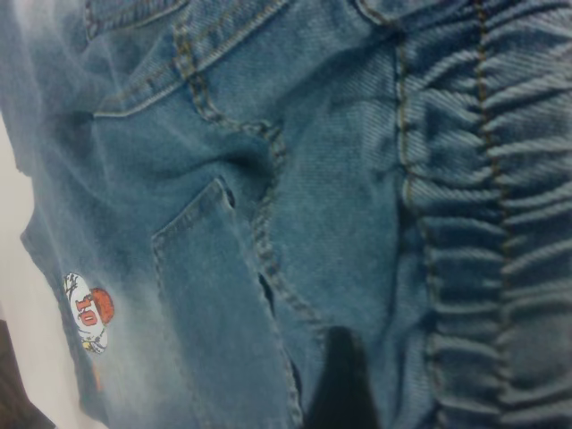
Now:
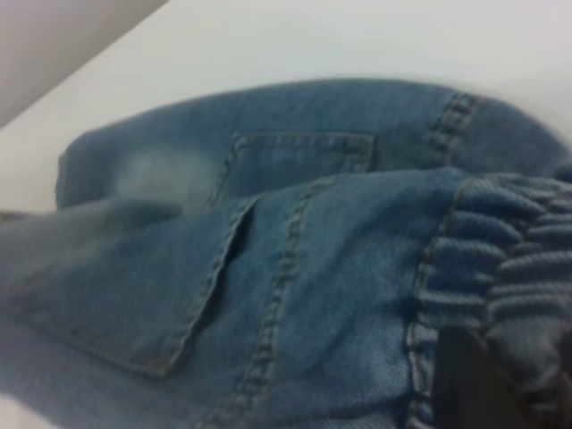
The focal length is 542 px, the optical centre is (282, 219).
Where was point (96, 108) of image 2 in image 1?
out of view
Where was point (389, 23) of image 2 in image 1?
out of view
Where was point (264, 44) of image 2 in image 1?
out of view
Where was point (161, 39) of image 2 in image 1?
out of view
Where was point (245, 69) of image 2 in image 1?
out of view
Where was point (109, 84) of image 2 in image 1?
out of view
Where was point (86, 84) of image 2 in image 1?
out of view
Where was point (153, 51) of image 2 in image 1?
out of view
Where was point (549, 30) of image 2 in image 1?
out of view
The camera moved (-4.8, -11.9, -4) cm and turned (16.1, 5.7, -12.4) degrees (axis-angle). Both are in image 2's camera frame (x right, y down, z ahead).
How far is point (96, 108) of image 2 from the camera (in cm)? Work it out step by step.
Same point in image 1: out of view, so can't triangulate
Estimated depth ≈ 54.3 cm
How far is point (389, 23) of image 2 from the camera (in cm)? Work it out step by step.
Same point in image 1: out of view, so can't triangulate
Estimated depth ≈ 29.1 cm
